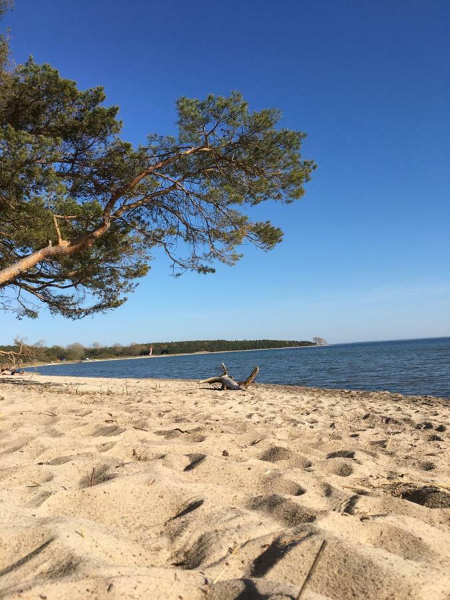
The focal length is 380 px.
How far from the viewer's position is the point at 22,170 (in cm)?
733

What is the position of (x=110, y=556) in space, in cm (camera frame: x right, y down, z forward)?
(-46, 104, 154)

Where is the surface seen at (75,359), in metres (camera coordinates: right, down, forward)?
(-29.04, 11.55, 73.56)

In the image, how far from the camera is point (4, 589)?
1263 millimetres

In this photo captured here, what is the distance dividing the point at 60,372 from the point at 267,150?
4398cm

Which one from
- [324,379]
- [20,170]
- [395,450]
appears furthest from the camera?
[324,379]

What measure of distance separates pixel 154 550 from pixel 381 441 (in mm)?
3478

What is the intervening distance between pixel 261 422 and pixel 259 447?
1924 millimetres

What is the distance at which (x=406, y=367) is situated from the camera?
22484mm

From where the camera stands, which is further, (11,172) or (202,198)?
(202,198)

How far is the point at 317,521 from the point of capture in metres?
1.89

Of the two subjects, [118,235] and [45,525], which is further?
[118,235]

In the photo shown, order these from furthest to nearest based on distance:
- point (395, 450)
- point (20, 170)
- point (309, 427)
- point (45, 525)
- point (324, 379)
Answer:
point (324, 379)
point (20, 170)
point (309, 427)
point (395, 450)
point (45, 525)

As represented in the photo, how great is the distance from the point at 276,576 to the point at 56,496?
133 centimetres

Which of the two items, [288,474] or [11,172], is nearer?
[288,474]

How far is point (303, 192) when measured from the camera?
865 centimetres

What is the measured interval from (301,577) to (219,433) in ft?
8.66

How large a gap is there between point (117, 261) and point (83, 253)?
0.93 meters

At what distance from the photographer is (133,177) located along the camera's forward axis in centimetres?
855

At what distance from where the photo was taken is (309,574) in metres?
1.25

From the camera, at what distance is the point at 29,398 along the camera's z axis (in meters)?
6.81

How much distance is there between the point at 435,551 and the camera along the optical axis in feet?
5.46

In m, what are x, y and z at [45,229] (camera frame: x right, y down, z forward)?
(-3.63, -1.42, 7.69)
